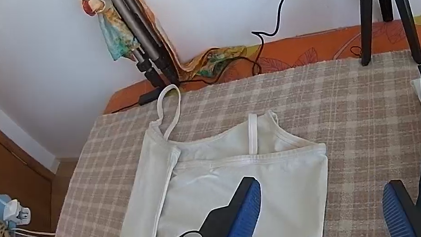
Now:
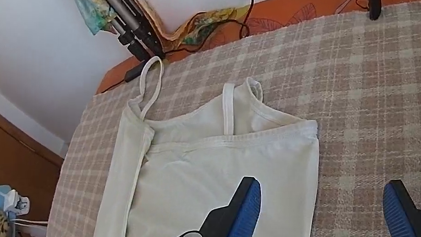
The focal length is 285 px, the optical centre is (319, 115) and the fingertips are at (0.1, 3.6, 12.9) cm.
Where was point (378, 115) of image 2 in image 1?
[369, 140]
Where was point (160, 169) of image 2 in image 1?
[189, 183]
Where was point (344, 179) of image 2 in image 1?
[346, 185]
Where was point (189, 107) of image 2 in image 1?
[211, 131]
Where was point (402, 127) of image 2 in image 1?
[386, 148]
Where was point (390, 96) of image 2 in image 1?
[378, 126]
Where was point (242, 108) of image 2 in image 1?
[265, 134]
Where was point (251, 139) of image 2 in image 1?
[274, 157]
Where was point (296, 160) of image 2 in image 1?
[311, 173]
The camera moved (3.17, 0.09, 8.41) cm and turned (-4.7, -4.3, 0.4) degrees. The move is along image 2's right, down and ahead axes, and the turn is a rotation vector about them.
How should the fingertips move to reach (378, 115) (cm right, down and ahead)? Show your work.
In image 1: (369, 140)
Lens distortion: small
With the camera's turn undone = (369, 140) rotated by (4.7, 4.3, -0.4) degrees = (391, 116)
Shift in x = 391 - 378 = 13 px
Pixels from centre = 391 - 319 = 72 px
Depth = (focal length · move right - pixels from centre · move ahead) / shift = (285 · 3.17 - 72 · 8.41) / 13 = (903.45 - 605.52) / 13 = 297.93 / 13 = 22.9 cm
Right of the camera = (x - centre x) · depth / focal length = (378 - 319) · 22.9 / 285 = 4.7 cm
Down from the camera = (y - centre y) · depth / focal length = (115 - 115) · 22.9 / 285 = 0.0 cm
From the fingertips = (right, down, depth) - fingertips = (4.7, 0.0, 22.9) - (0.1, 3.6, 12.9) = (4.6, -3.6, 10.0) cm
Between the fingers? no
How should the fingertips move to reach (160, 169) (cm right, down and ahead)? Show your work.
In image 1: (189, 183)
Lens distortion: too large to triangulate
Depth ≈ 28.1 cm
Right of the camera ≈ -18.0 cm
Down from the camera ≈ 6.1 cm
From the fingertips = (right, down, depth) - fingertips = (-18.0, 6.1, 28.1) - (0.1, 3.6, 12.9) = (-18.1, 2.5, 15.2) cm
Between the fingers? no
